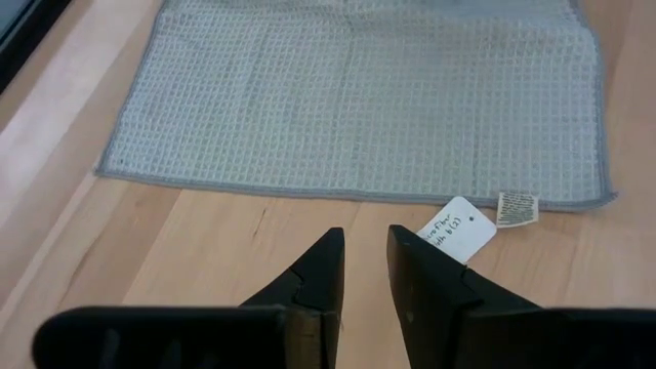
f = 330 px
Camera distance of the white handwritten tag at pixel <458, 231>? Give it in cm. Number only.
=> 22.7
Teleop here, how wide is the white care label at pixel <518, 211> so I can set the jaws? Give it in cm. Number only.
=> 2.6
What's the distance to the white care label at pixel <518, 211> from the camera position? Give it in cm. Number only.
=> 22.6
